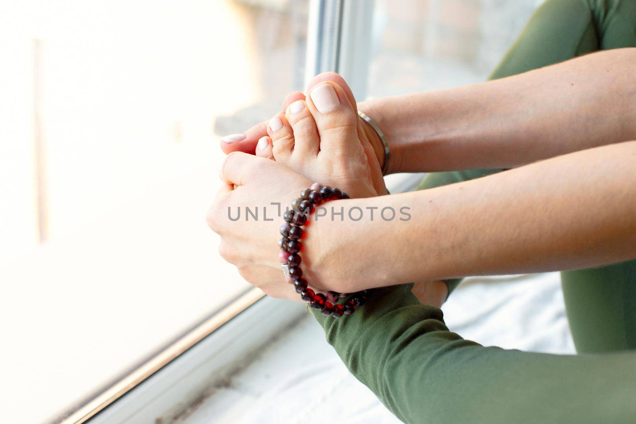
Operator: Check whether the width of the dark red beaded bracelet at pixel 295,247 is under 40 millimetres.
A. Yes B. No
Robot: B.
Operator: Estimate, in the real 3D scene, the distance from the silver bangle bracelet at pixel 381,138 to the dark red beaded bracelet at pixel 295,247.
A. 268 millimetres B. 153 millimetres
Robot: B.
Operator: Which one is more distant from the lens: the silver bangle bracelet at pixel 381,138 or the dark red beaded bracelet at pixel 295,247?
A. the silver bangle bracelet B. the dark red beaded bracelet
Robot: A.
